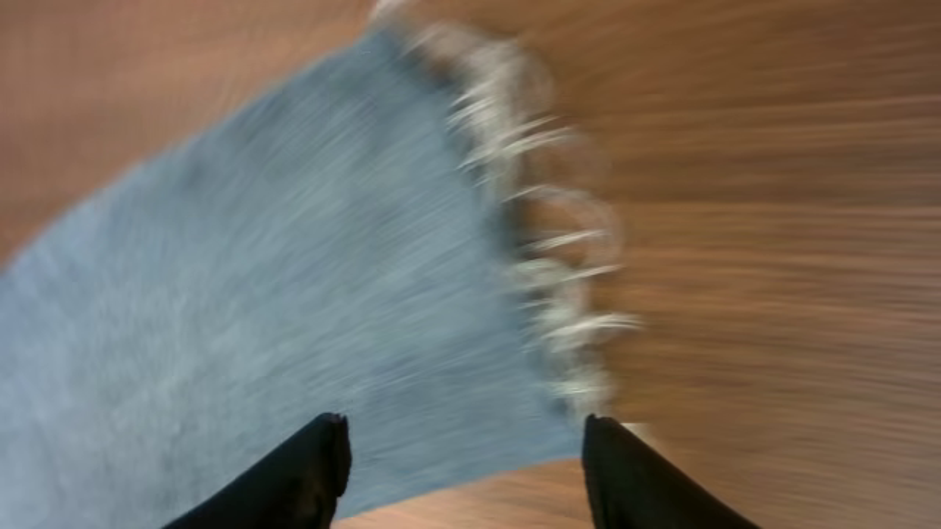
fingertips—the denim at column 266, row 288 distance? 12.6 centimetres
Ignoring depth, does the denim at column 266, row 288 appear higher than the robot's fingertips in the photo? yes
